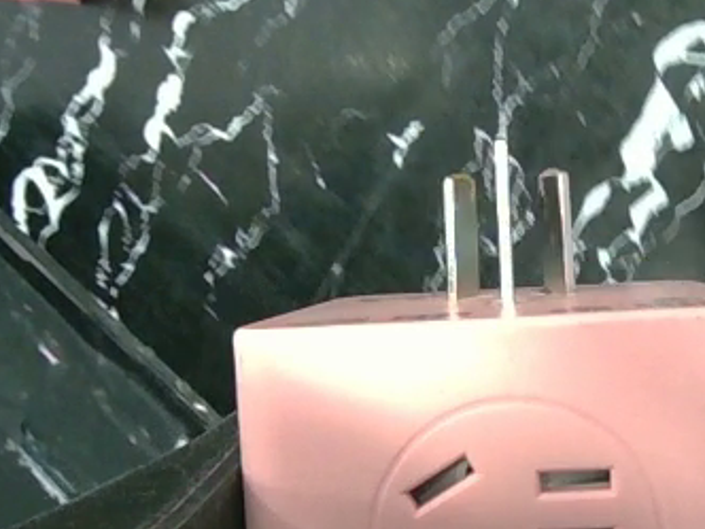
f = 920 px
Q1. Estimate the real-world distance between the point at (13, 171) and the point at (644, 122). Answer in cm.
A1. About 26.7 centimeters, straight-line.

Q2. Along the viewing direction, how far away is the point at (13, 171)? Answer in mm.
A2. 411 millimeters or so.

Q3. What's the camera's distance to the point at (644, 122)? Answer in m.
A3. Close to 0.263 meters.

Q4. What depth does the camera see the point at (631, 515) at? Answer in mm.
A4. Approximately 93 millimeters.

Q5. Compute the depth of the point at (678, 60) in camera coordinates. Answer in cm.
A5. 25.6 centimeters.

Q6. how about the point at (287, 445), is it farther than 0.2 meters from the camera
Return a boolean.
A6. false

